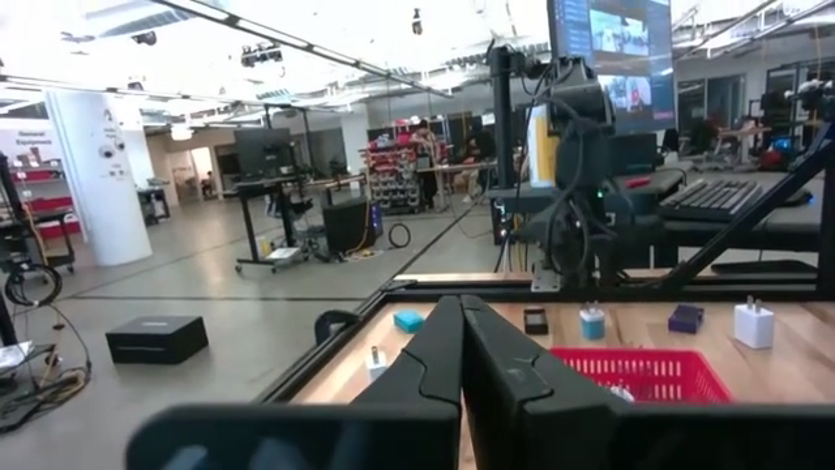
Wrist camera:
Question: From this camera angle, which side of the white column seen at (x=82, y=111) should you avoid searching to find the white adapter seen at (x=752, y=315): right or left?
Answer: left

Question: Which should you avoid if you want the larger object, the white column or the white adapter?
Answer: the white adapter

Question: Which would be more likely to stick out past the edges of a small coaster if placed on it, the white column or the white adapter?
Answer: the white column

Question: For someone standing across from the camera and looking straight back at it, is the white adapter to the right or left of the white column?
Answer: left

